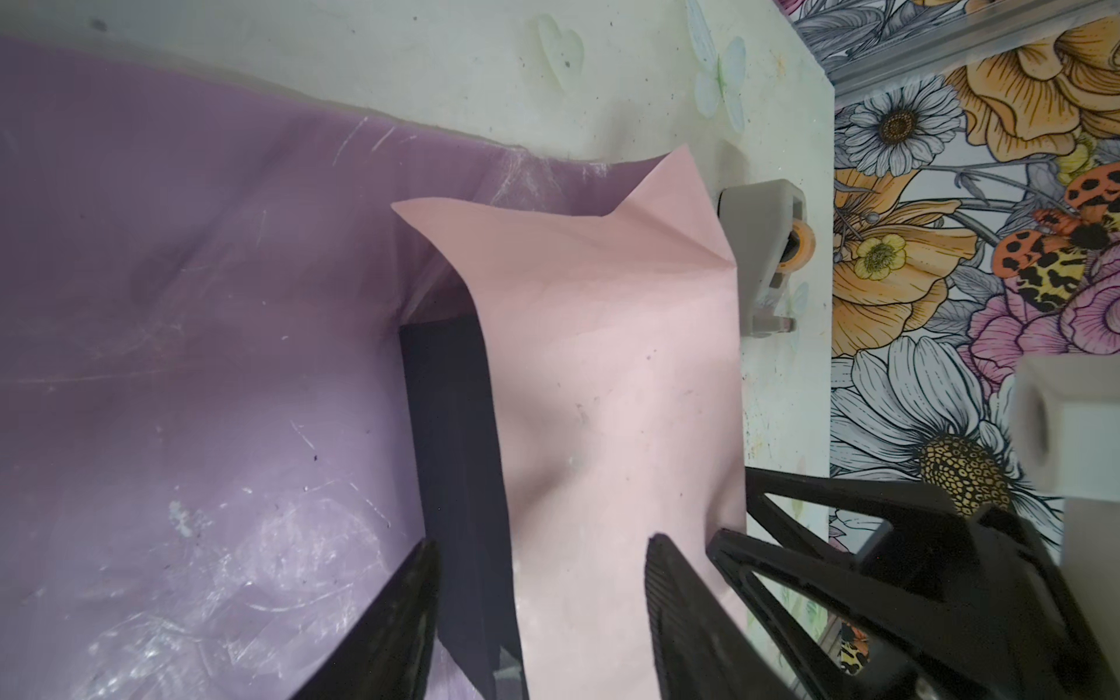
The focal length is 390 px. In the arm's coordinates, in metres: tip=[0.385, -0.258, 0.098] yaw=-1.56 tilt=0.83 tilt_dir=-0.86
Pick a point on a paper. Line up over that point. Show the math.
Paper: pixel (619, 409)
Where the gripper would land: (519, 549)
Gap right in the picture ≈ 0.034 m
Gap up in the picture ≈ 0.031 m
Picture right, in the arm's axes = (cos(yaw), sin(yaw)) = (cos(-1.56), sin(-1.56)) = (0.011, -1.000)
Picture up, in the arm's axes = (-sin(yaw), cos(yaw)) = (1.000, 0.011)
Move = gap right × picture right + gap up × picture up = 0.034 × (0.011, -1.000) + 0.031 × (1.000, 0.011) = (0.031, -0.034) m
Goal = tip + move = (0.385, -0.258) + (0.031, -0.034) = (0.416, -0.292) m
Length of the move = √(0.031² + (-0.034)²) = 0.046 m
Lined up before the move (within 0.02 m)? 0.046 ≥ 0.02, so no
